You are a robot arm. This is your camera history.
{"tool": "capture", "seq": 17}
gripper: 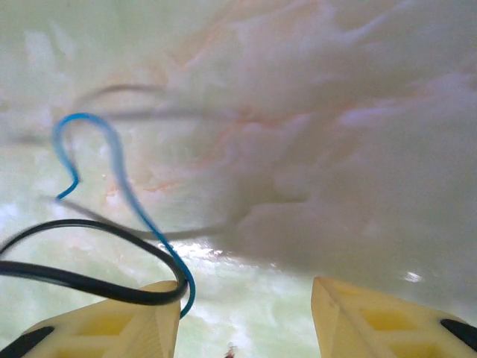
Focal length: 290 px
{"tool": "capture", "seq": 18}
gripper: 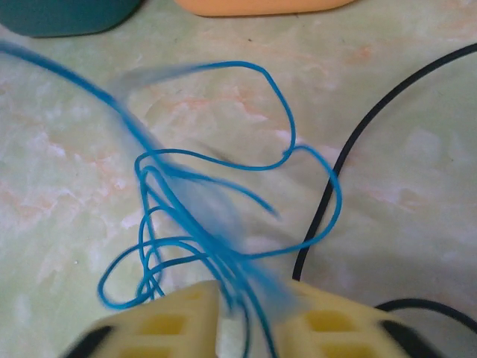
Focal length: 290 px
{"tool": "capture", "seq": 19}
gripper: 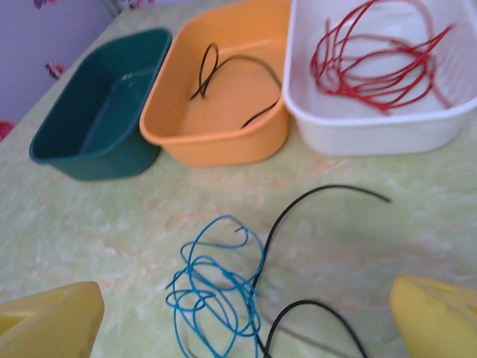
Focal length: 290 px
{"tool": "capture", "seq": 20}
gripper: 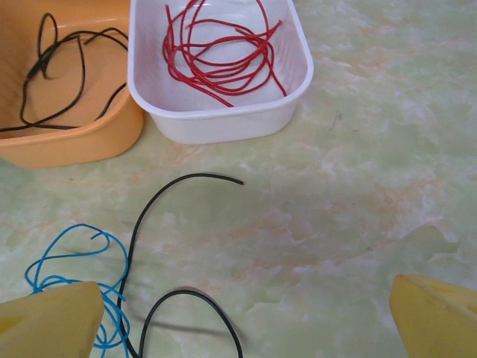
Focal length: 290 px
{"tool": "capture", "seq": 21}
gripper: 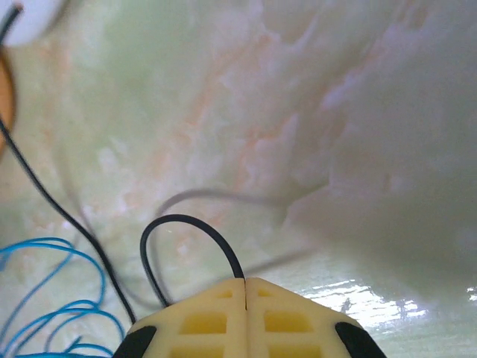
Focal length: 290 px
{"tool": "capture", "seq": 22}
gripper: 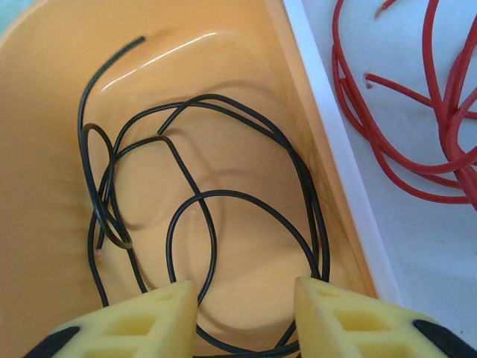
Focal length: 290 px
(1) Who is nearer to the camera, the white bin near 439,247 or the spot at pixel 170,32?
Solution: white bin near 439,247
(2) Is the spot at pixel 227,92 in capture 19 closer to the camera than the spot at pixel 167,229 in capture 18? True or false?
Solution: false
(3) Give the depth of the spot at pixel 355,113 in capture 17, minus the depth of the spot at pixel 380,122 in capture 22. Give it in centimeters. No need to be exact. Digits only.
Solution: -6
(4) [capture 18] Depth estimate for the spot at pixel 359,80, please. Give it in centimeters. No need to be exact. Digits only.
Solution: 14
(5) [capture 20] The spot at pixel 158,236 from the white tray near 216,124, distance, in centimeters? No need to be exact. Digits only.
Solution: 11
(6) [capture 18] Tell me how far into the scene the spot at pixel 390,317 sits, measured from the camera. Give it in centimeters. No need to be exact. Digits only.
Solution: 7
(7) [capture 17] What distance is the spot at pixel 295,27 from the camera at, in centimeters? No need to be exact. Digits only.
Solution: 9
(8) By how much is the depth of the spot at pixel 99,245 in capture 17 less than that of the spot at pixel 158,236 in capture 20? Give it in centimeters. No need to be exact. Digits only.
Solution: 13
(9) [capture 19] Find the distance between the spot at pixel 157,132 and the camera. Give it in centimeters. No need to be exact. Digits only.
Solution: 33
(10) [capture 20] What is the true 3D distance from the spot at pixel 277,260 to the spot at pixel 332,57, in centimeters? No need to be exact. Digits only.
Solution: 25
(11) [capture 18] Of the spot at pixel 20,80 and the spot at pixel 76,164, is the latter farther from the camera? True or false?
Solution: false
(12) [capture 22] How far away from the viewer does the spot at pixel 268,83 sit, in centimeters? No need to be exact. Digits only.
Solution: 17
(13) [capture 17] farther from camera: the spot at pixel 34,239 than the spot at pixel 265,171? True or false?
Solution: true
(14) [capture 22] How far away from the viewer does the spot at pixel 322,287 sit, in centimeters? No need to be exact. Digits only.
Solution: 8
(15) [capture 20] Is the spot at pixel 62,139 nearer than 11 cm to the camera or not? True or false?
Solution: false
